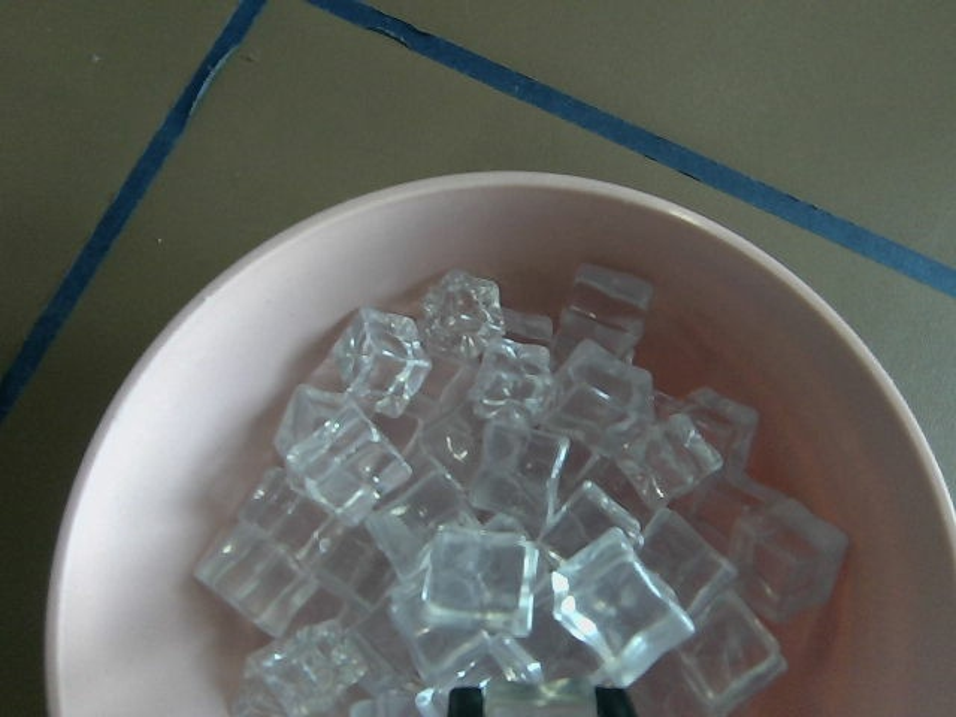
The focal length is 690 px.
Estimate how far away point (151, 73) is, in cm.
28.2
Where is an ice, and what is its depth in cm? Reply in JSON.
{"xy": [616, 605], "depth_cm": 18.0}
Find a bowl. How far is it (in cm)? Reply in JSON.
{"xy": [141, 643], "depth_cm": 17.6}
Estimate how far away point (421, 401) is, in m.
0.20
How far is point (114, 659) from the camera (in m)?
0.17
